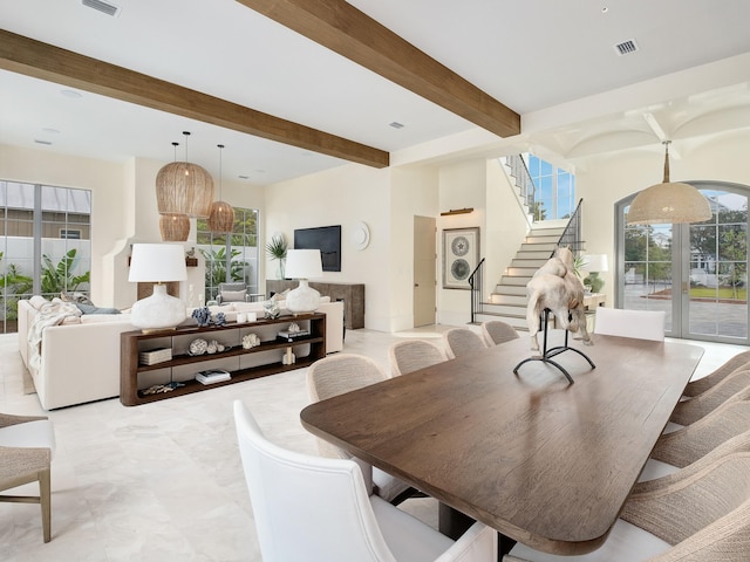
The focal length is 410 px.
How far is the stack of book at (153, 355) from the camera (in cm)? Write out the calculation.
Edge pixels: (139, 360), (172, 353)
Physical span: about 30.1 cm
Span in the image = sqrt((172 - 139)^2 + (360 - 353)^2) = 34 px
Distance = focal length * physical span / span in the image = 410 * 30.1 / 34 = 363.0 cm
